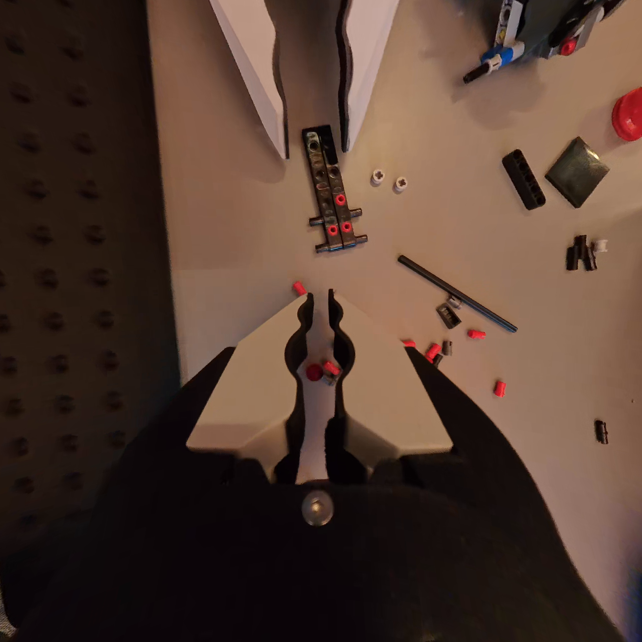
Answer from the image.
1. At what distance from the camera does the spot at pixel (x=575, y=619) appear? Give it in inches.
1.6 in.
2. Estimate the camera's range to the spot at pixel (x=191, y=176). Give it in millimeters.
157 mm.
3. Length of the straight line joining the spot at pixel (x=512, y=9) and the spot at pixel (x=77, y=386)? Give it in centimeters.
31.1 cm.
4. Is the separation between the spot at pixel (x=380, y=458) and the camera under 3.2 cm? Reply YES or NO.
NO.
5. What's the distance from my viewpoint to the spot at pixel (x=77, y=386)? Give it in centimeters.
14.1 cm.
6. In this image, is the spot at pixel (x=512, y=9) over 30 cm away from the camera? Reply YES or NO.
NO.
